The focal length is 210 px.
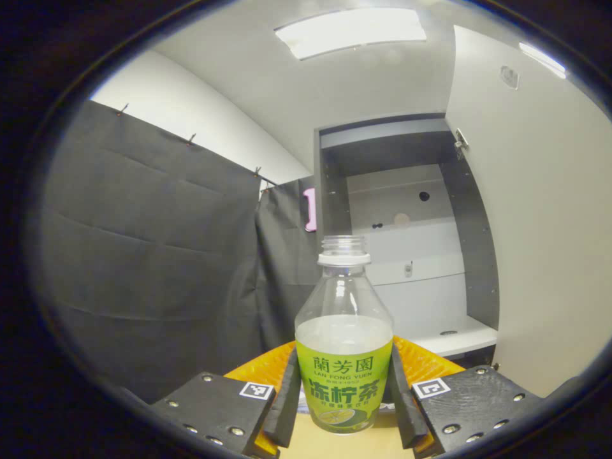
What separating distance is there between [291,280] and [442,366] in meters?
1.105

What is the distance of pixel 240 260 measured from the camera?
1.185 meters

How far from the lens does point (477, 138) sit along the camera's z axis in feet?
0.923

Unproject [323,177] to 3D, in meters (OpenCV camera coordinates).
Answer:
(0.043, -0.153, 0.510)

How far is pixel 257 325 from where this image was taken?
1.068m

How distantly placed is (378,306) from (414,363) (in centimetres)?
4.8

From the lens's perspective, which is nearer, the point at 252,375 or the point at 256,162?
the point at 252,375

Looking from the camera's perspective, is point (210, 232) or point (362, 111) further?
point (362, 111)

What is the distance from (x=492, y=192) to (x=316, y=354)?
453 millimetres

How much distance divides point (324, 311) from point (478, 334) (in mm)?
506

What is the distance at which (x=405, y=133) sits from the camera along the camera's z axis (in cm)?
45.8

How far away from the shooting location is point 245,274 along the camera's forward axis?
1166 millimetres

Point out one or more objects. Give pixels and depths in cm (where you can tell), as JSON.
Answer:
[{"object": "bottle", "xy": [343, 338], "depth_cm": 9.2}, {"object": "cabinet door", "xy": [555, 211]}, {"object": "white bottom shelf", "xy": [460, 337], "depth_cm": 32.6}]

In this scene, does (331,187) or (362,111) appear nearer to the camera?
(331,187)

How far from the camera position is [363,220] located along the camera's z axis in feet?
2.408

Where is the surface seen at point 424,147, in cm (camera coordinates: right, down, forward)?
(37.1, -30.6, 52.5)

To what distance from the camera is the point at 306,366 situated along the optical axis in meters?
0.097

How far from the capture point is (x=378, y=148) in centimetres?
54.9
